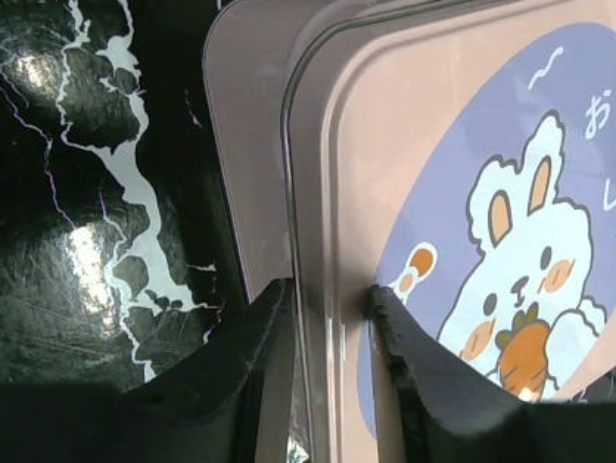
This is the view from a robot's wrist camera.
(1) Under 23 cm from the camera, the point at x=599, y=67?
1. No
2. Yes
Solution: 2
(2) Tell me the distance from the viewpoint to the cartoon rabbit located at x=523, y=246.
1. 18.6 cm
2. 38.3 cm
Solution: 1
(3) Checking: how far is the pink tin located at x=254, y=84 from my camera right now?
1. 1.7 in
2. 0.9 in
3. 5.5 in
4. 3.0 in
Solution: 3
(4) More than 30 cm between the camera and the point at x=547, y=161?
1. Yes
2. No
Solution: 2
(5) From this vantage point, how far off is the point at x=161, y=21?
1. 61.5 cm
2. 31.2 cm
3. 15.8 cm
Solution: 3
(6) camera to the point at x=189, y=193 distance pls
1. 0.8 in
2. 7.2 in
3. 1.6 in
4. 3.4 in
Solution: 2
